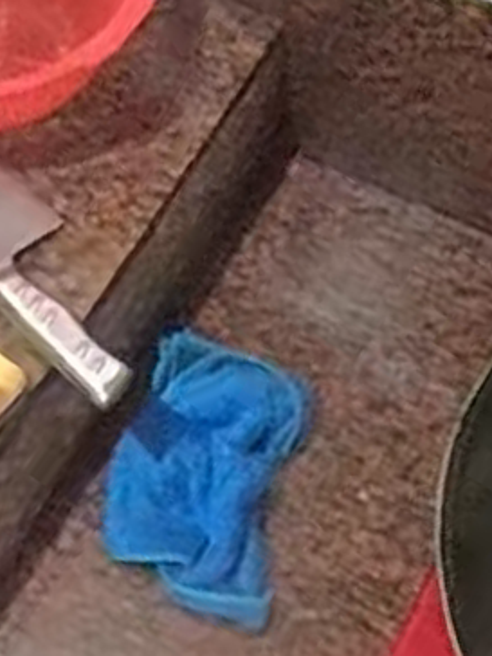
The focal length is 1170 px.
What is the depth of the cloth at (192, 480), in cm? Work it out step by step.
Endpoints: (229, 346), (178, 604)
True span ≈ 16.9 cm
Span in pixels = √((229 - 178)² + (604 - 346)²) = 263 px
Depth = focal length × true span / span in pixels = 1170 × 16.9 / 263 = 75.2 cm
